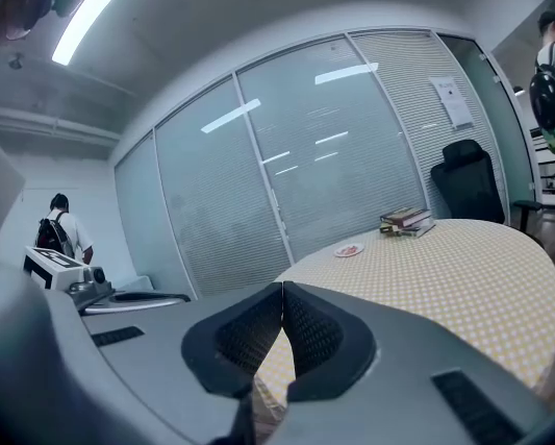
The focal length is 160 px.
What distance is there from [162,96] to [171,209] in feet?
4.444

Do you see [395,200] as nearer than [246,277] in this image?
Yes

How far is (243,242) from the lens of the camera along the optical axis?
4.113ft

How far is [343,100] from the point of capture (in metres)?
0.907

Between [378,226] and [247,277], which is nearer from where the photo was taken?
[378,226]

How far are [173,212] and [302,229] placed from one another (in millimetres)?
1242

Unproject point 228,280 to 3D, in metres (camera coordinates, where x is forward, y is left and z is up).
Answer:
(1.348, 0.433, -0.523)

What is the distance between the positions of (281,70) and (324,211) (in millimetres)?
1221

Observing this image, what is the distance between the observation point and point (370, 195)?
0.983 metres

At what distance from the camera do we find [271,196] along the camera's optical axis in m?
1.141

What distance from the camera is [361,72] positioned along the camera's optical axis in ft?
2.685

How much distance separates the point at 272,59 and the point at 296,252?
1658 mm

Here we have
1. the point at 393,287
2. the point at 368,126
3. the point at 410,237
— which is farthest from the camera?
the point at 368,126

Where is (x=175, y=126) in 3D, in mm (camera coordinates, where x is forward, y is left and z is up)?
(1266, 1050, 947)

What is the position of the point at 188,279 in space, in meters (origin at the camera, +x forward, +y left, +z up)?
(1.463, 0.895, -0.595)

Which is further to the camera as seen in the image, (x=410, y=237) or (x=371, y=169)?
(x=371, y=169)

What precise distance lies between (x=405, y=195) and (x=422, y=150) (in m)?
0.369

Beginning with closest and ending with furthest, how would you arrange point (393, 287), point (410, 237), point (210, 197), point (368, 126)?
point (393, 287), point (410, 237), point (368, 126), point (210, 197)

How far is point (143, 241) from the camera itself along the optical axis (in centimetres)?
159.3

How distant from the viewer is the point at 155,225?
4.890 feet

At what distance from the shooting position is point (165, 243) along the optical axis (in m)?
1.486

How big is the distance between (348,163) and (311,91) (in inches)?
24.96

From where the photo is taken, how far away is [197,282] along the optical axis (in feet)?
4.757
